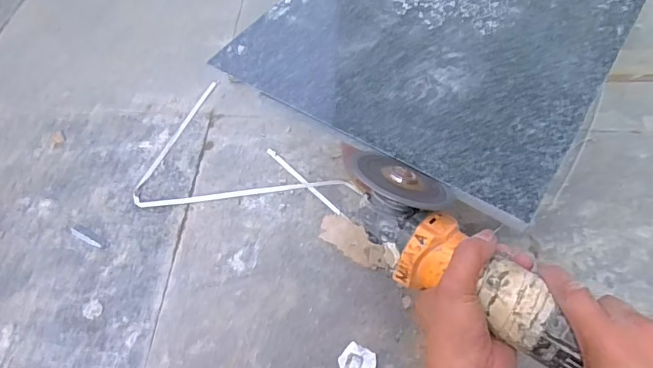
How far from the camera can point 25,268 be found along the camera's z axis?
0.803 meters

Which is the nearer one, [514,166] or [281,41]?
[514,166]

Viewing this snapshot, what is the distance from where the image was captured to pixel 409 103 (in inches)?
20.46

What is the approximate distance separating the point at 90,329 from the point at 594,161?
943 mm

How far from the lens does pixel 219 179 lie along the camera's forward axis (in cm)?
89.5

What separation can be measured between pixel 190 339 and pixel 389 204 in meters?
0.451

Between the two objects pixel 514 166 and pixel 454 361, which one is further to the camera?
pixel 514 166

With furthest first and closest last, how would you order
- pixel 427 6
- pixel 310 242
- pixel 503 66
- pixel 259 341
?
pixel 310 242 > pixel 259 341 > pixel 427 6 > pixel 503 66

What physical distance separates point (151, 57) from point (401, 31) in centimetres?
75.0

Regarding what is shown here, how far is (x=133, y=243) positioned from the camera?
2.686 ft

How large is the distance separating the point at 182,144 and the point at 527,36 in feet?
2.137

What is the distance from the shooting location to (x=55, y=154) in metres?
0.925

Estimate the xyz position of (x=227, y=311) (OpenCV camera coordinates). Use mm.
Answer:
(-159, 203, 746)

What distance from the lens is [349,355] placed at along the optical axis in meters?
0.699

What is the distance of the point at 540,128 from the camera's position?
49.5 centimetres

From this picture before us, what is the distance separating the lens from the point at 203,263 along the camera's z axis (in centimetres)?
79.0

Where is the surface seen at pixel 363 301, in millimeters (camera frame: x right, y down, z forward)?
(59, 187, 755)

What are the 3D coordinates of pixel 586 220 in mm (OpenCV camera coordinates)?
(452, 64, 845)

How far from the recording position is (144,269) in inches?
30.97

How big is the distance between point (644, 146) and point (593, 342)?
765 mm

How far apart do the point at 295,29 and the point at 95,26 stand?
811 millimetres

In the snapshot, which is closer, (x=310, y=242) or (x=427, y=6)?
(x=427, y=6)

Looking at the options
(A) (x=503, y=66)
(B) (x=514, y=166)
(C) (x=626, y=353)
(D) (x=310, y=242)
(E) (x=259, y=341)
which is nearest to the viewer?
(C) (x=626, y=353)
